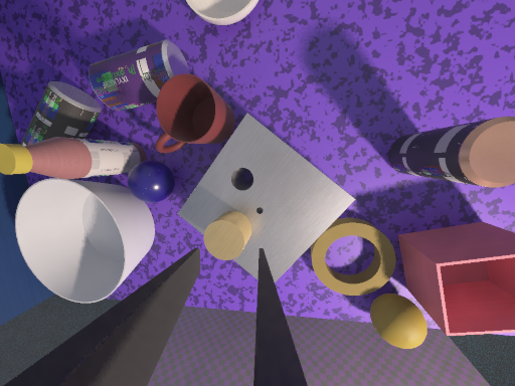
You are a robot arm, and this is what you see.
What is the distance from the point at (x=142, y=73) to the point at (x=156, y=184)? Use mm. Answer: 145 mm
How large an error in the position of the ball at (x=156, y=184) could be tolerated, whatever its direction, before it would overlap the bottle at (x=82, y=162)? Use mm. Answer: 11 mm
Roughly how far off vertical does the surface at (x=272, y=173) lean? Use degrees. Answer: 90 deg
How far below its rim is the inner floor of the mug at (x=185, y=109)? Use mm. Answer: 80 mm
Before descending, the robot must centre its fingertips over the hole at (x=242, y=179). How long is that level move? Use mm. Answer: 45 mm
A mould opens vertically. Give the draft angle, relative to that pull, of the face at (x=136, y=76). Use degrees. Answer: 69 deg
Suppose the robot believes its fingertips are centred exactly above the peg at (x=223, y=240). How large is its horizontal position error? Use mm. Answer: 48 mm
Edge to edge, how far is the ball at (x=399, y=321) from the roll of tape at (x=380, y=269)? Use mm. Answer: 13 mm
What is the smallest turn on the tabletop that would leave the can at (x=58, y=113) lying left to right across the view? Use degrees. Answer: 49 deg
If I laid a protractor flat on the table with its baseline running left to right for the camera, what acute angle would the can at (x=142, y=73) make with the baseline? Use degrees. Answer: 10 deg
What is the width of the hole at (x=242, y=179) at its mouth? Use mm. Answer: 30 mm
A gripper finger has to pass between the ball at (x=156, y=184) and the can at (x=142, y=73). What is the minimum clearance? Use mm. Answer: 82 mm
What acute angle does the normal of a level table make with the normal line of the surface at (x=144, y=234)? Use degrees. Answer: 76 deg
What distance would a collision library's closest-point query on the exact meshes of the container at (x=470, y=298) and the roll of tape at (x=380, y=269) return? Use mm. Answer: 16 mm
